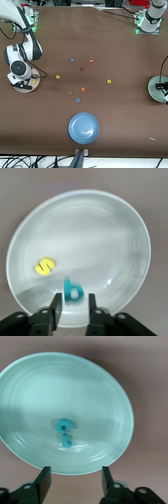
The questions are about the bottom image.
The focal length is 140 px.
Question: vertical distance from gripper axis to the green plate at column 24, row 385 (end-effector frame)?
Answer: 10.9 centimeters up

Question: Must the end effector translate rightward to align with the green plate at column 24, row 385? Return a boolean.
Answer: false

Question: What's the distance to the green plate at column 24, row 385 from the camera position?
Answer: 18.1 centimeters

